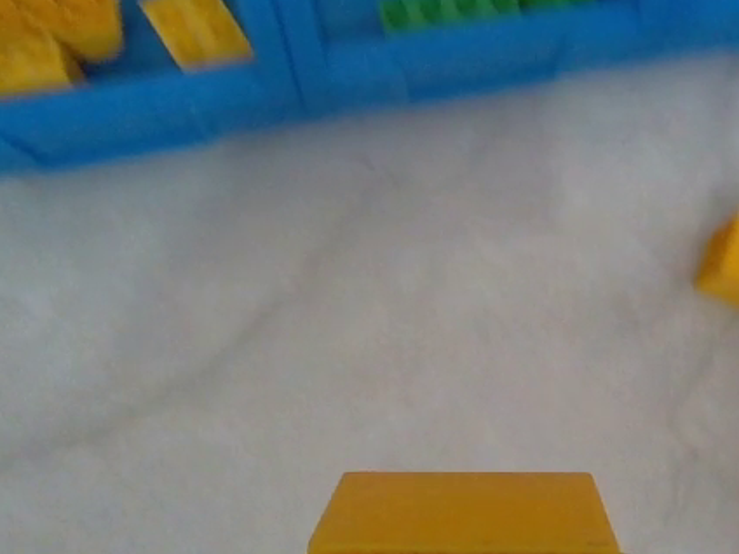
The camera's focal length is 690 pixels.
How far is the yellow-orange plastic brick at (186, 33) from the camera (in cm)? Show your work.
True size: about 3.2 cm
Edge pixels: (165, 47), (226, 9)
Size in the image = sqrt((226 - 165)^2 + (47 - 9)^2) = 72 px
Depth = focal length * true size / size in the image = 690 * 3.2 / 72 = 30.7 cm
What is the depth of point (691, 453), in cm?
30.5
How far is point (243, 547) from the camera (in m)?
0.285
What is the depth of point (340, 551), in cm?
7.3
